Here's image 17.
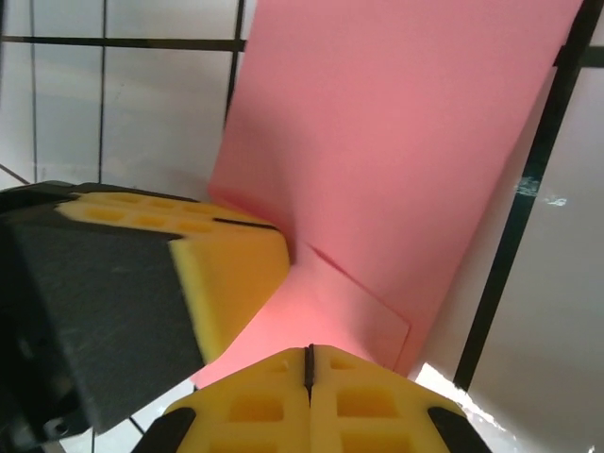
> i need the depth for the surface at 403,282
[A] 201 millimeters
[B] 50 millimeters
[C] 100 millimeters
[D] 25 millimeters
[C]
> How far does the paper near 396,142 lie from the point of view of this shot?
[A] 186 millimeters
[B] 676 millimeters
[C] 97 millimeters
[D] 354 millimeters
[C]
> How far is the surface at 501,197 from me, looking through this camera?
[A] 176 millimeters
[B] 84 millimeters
[B]
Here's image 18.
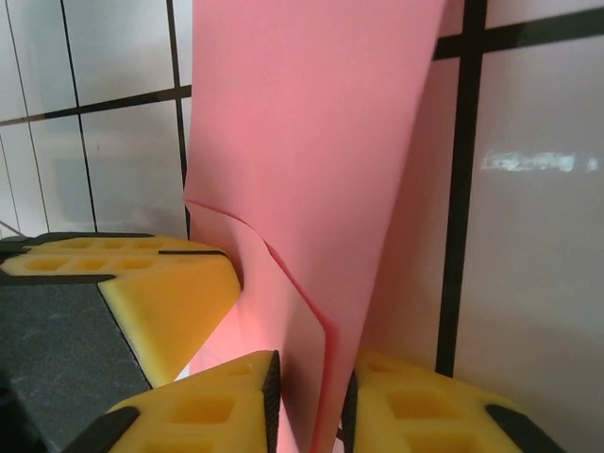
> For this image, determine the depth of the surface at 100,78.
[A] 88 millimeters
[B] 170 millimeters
[B]
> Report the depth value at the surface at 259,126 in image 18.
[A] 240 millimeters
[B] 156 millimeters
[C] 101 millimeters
[C]
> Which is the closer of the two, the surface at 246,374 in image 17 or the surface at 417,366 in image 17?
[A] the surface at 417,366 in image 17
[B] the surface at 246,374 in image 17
[B]
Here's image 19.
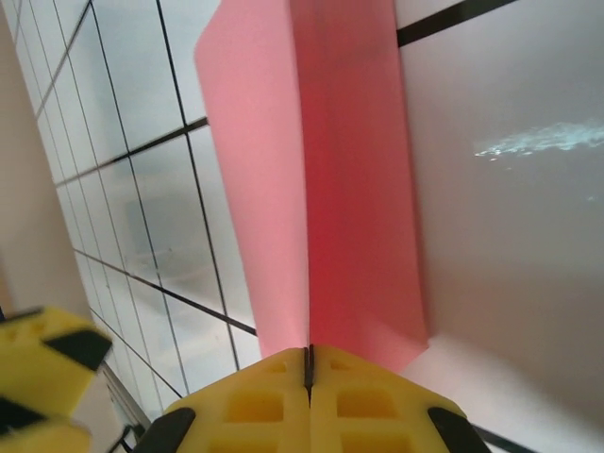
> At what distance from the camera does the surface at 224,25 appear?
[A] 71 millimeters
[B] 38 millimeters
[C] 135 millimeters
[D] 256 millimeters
[C]
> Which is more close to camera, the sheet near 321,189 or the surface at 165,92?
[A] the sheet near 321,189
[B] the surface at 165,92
[A]
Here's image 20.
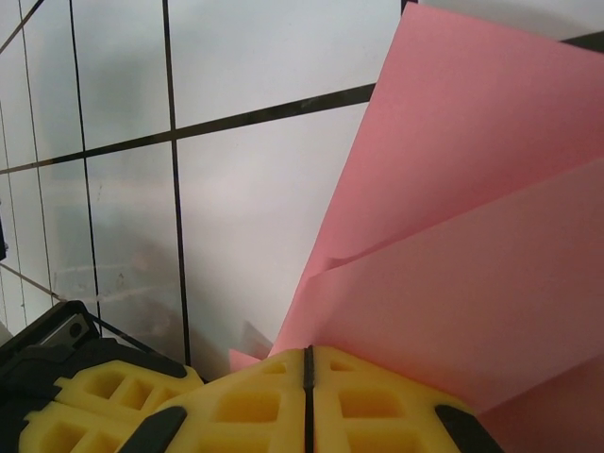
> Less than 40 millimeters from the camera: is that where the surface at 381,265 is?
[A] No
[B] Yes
[A]
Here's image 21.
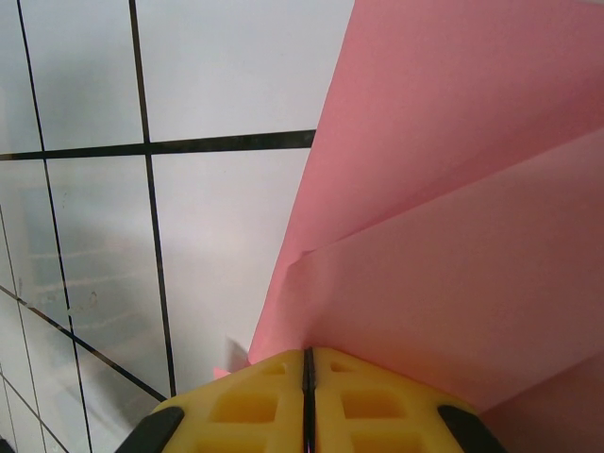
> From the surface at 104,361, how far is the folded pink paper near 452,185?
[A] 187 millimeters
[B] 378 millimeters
[A]
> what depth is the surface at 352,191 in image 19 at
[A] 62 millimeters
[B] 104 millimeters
[B]
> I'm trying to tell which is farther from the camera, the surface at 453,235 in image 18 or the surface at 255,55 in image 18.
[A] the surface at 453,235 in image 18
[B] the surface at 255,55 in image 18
[B]
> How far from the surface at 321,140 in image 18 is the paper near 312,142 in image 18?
3 millimeters
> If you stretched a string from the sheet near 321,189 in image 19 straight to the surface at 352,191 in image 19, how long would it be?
10 millimeters
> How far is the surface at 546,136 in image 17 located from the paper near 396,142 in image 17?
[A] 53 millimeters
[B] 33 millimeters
[B]
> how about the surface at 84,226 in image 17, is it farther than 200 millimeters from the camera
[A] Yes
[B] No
[B]
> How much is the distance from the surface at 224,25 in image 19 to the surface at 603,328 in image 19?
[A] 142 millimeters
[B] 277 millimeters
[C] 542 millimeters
[A]
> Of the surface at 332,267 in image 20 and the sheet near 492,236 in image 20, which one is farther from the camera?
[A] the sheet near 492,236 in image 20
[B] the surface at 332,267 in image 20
[B]
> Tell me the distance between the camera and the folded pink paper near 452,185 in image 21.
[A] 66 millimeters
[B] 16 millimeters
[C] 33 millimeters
[A]
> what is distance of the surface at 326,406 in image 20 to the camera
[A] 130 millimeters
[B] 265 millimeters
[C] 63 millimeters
[C]
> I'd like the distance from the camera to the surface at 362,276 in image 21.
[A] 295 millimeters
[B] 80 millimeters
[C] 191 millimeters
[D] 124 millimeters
[B]
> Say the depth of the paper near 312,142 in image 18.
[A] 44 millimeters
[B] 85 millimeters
[B]
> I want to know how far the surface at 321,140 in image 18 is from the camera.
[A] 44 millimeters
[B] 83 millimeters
[B]
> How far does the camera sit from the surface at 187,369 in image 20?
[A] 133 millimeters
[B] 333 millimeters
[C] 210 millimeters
[A]
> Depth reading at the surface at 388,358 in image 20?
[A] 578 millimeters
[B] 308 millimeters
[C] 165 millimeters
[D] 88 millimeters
[D]
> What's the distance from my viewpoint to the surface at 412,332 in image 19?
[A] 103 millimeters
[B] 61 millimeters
[A]
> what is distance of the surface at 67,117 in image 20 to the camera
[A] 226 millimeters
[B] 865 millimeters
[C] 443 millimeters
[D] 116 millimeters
[A]
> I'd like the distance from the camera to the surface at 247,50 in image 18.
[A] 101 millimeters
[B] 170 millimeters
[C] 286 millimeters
[A]
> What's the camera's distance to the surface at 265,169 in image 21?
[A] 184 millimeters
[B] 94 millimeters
[B]
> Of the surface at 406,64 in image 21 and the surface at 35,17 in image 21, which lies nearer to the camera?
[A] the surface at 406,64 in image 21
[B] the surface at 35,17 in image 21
[A]
